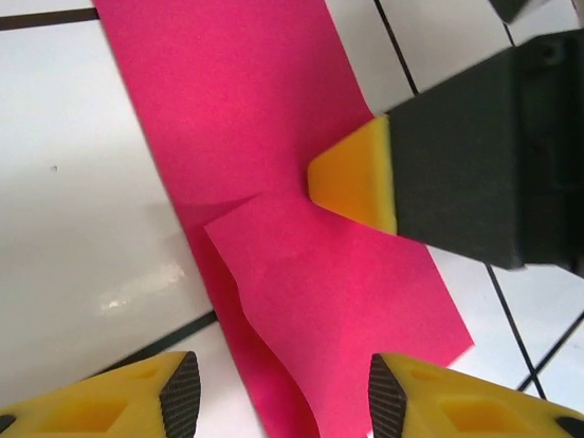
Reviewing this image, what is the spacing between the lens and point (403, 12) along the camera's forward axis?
7.96 inches

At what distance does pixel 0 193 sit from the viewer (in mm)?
105

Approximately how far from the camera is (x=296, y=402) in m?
0.137

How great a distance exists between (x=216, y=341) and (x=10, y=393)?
0.177ft

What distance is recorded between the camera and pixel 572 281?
235 mm

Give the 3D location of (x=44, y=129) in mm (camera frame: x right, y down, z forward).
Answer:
(-68, -25, 113)

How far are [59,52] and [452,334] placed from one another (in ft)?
0.583

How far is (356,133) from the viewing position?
125 mm

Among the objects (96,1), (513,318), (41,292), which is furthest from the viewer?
(513,318)

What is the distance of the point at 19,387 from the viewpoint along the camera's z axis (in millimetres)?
100

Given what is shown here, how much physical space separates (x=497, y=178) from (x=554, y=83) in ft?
0.103

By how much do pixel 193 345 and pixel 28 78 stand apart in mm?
89

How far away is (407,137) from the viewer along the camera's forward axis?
0.383ft

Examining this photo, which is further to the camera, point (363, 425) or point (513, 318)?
point (513, 318)

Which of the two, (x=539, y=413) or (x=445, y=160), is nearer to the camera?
(x=539, y=413)

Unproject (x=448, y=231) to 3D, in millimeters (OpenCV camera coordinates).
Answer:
(43, 3, 116)

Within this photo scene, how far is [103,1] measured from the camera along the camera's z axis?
0.127 m

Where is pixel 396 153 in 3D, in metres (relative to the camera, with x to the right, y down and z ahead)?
(0.029, -0.018, 0.118)

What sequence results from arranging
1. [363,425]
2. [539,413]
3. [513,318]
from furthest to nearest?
[513,318]
[363,425]
[539,413]

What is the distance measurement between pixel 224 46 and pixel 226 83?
0.014 m

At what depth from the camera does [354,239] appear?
0.161 metres

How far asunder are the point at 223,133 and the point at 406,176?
2.44 inches
